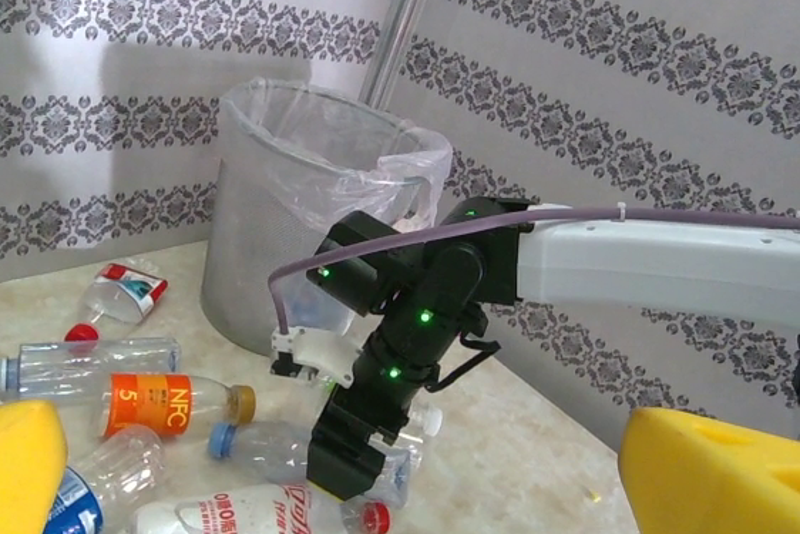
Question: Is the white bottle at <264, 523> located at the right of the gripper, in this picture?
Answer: No.

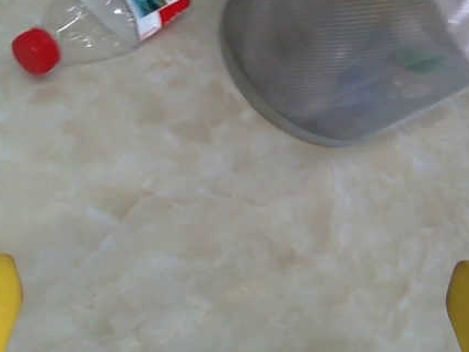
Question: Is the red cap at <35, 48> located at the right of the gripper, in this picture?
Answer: No.

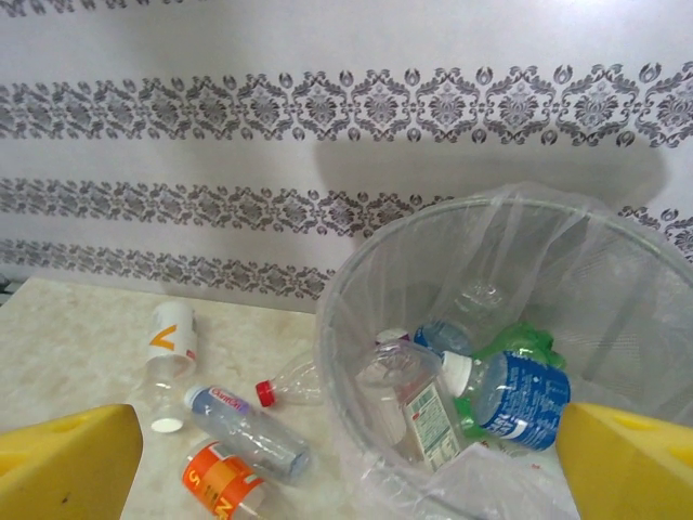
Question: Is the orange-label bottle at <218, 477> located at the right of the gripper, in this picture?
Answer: No.

